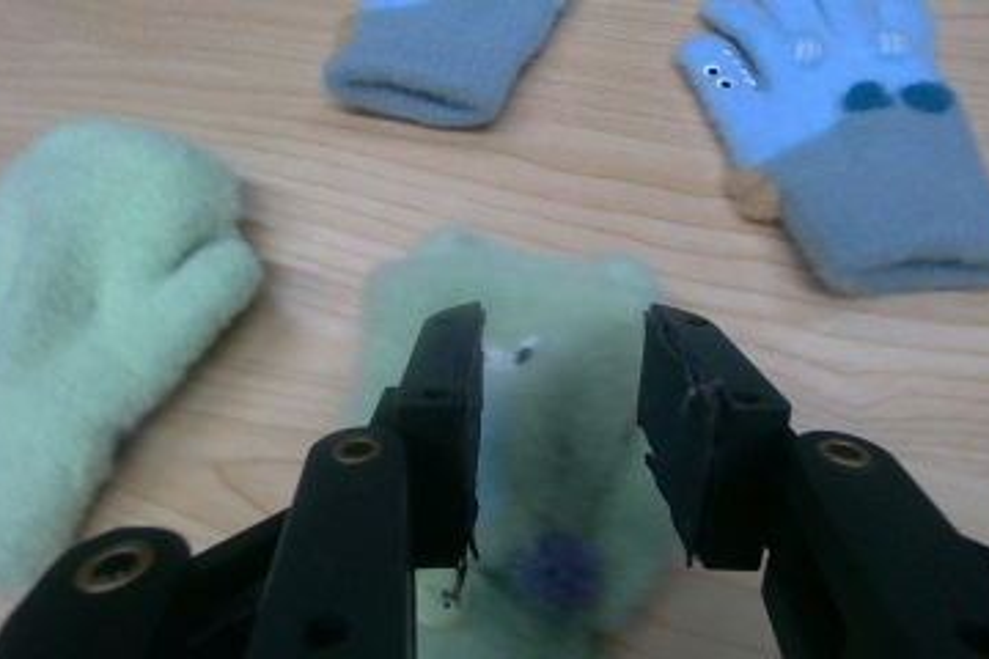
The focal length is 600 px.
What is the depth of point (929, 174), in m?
0.158
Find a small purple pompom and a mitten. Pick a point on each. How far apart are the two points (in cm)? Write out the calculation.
Small purple pompom: at (556, 569), depth ≈ 12.4 cm
Mitten: at (828, 94), depth ≈ 18.0 cm
Offset across the image ≈ 15.0 cm
Depth offset = 18.0 − 12.4 = 5.6 cm
Distance = √(offset across the image² + depth offset²) = √(15.0² + 5.6²) = 16.0 cm
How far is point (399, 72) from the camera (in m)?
0.178
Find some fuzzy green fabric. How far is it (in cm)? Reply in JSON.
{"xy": [103, 281], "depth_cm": 14.1}
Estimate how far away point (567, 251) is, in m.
0.168
